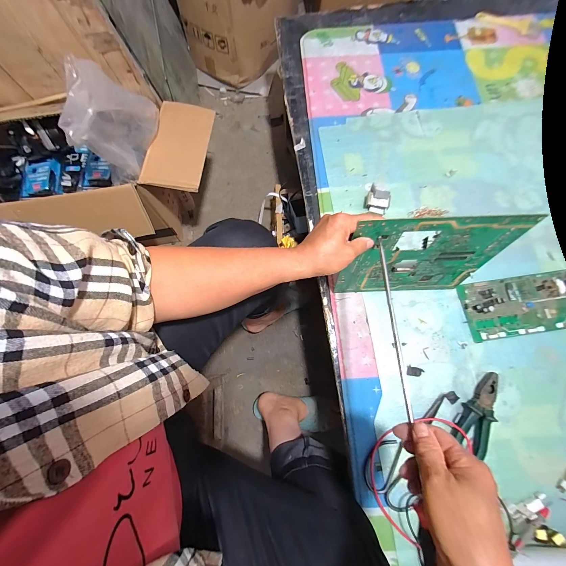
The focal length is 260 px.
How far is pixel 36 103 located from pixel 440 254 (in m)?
0.954

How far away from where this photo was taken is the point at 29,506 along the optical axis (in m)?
0.148

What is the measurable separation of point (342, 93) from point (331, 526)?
889 millimetres

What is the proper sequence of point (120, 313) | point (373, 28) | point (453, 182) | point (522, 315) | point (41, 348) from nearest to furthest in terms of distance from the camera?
point (41, 348), point (120, 313), point (522, 315), point (453, 182), point (373, 28)

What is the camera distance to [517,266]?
1.733 ft

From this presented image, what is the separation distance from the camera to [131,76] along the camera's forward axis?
0.633 meters

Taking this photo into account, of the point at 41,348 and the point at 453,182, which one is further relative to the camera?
the point at 453,182

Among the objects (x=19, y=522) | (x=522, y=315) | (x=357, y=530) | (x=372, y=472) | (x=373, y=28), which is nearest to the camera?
(x=19, y=522)

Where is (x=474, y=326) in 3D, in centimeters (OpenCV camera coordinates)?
(36.3, 8.3, 49.9)

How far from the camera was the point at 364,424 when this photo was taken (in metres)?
0.463

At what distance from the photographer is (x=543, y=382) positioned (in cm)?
47.3

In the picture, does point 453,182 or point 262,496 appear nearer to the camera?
point 262,496

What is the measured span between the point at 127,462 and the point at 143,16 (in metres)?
1.036

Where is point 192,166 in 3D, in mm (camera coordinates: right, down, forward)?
(-211, -273, 615)

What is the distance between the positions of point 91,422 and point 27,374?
52 mm

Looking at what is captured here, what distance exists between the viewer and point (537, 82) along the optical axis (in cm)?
66.6

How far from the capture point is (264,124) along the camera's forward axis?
1.028 metres

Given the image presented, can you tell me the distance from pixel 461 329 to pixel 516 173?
1.308ft

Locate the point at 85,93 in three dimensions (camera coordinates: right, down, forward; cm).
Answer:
(-38.6, -36.9, 51.3)

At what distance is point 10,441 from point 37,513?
44 mm

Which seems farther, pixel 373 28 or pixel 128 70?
pixel 373 28

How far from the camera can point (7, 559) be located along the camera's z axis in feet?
0.429

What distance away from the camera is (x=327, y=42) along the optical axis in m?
0.733
